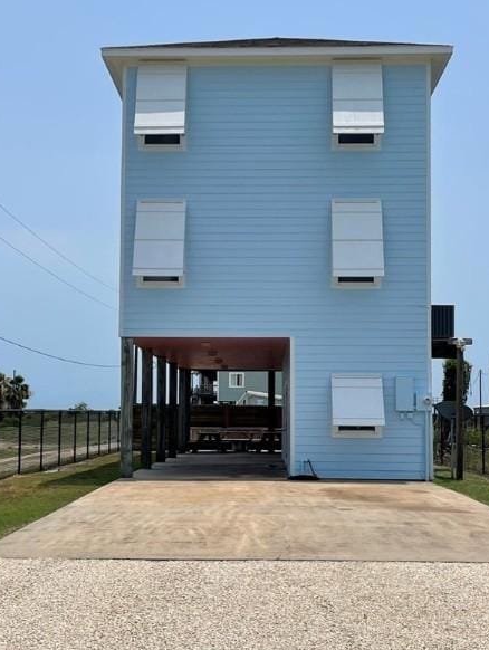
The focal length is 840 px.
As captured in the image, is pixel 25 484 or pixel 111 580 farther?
pixel 25 484

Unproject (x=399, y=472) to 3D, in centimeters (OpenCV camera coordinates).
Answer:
(325, 311, 1765)

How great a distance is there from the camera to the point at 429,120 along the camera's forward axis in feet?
59.9

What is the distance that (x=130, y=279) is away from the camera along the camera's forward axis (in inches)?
705

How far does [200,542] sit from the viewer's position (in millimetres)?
9570

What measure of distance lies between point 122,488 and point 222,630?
383 inches

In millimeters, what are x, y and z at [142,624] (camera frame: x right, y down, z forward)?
(-745, 2186, 6088)

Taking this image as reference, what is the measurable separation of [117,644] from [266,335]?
12.4 metres

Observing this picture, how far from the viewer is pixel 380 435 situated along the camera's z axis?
1757cm

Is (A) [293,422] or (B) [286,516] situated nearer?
(B) [286,516]

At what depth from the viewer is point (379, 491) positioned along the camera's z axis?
50.1 ft

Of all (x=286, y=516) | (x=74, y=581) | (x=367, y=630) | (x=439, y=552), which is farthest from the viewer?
(x=286, y=516)

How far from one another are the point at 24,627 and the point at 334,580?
291cm

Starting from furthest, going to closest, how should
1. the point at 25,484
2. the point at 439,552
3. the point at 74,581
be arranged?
the point at 25,484 > the point at 439,552 > the point at 74,581

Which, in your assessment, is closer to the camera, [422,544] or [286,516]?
[422,544]

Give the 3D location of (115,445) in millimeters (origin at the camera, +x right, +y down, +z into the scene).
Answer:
(-5281, 4917, 34297)

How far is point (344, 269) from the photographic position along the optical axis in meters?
17.4

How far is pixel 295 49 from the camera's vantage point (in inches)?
712

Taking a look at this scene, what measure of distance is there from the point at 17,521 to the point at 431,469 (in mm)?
9525

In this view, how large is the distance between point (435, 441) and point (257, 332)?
1314 cm

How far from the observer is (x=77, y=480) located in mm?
17505

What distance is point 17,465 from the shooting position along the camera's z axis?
21979 mm

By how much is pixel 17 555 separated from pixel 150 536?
178 centimetres
